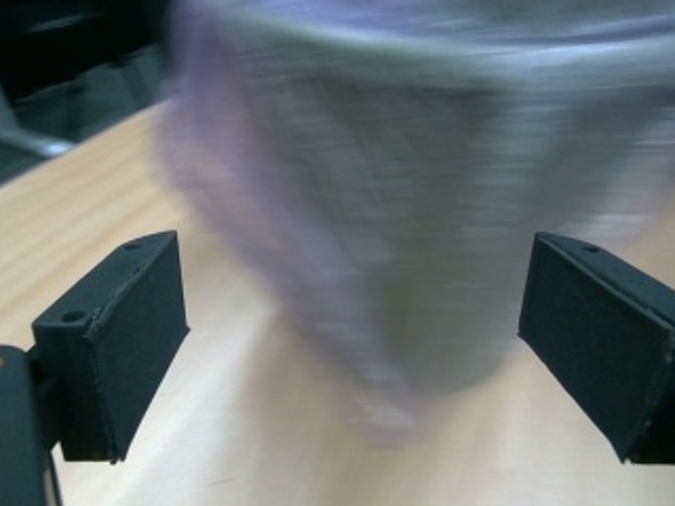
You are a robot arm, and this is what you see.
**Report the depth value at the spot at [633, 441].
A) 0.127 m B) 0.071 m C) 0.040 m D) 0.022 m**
B

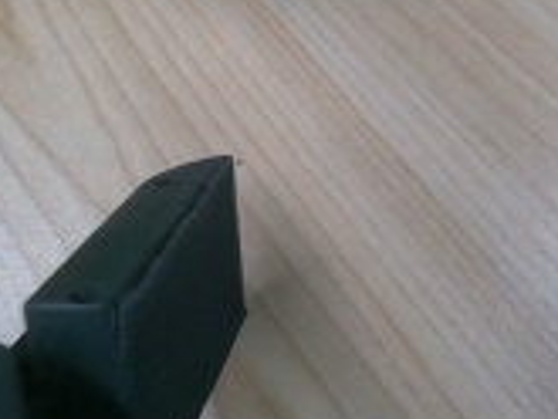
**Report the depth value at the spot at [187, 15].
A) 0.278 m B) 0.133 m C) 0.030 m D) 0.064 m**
B

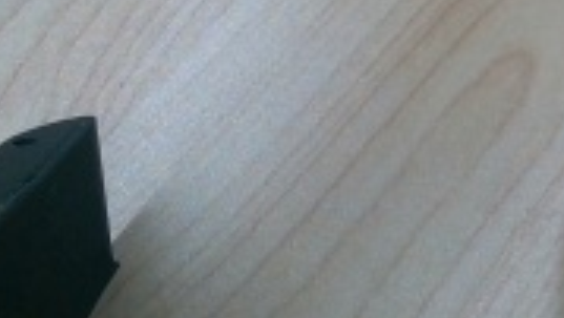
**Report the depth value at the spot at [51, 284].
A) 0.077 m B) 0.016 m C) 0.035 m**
A

